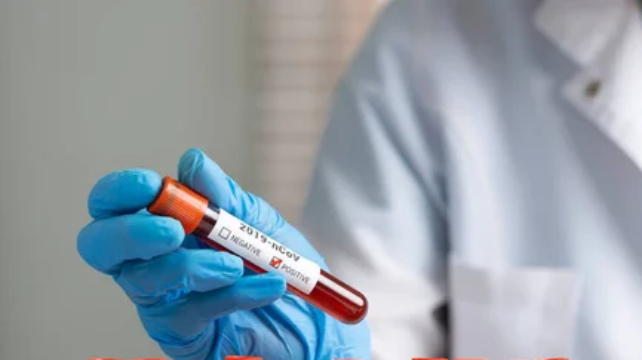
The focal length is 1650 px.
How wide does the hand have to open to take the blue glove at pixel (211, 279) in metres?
0.084
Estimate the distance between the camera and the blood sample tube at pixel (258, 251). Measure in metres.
0.722
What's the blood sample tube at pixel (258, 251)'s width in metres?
0.016
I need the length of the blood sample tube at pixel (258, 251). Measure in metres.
0.105
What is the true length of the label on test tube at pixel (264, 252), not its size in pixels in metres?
0.051
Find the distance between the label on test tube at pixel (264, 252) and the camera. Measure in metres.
0.724
